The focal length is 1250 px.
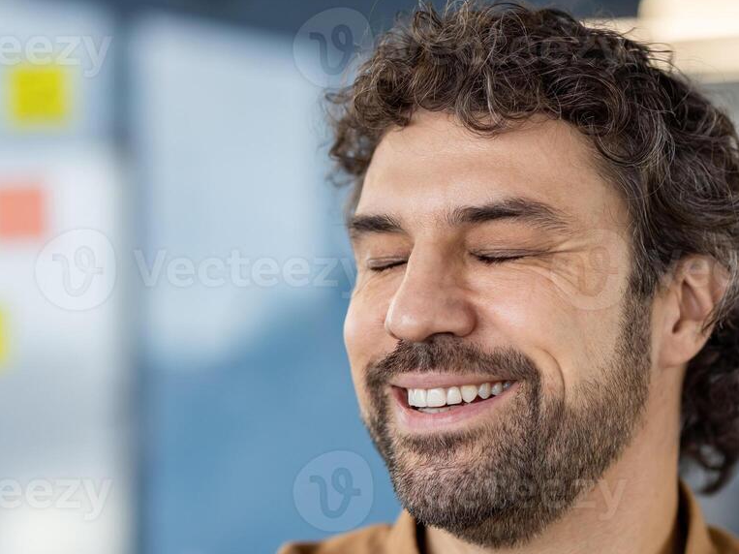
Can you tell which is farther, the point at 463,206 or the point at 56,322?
the point at 56,322

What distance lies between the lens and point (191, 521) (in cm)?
293

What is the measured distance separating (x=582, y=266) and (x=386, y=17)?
1.53 metres

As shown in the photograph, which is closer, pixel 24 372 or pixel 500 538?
pixel 500 538

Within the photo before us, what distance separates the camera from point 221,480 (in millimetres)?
2929

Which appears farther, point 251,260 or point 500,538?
point 251,260

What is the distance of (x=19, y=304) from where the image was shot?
294 cm

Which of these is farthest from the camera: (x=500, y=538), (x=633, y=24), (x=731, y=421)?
(x=633, y=24)

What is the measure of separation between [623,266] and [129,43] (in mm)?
1726

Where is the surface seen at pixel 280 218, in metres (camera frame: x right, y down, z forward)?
(-0.21, -0.14, 2.94)

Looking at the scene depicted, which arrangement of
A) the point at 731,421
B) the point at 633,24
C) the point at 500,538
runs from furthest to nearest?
the point at 633,24
the point at 731,421
the point at 500,538

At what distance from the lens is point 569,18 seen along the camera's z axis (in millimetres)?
1774

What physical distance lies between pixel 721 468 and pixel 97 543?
1570 mm

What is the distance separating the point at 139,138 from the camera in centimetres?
297

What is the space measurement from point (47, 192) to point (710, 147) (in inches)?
66.3

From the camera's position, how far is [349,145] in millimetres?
2012

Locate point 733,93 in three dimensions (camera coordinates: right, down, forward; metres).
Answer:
(0.82, -0.41, 2.80)

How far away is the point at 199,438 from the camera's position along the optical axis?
116 inches

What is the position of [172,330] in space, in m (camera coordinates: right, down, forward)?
(-0.46, 0.13, 2.95)

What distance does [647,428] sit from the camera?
5.45 feet

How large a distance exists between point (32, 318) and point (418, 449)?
166 cm

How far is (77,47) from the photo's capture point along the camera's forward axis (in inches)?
117

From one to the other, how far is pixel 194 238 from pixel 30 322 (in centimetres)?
43
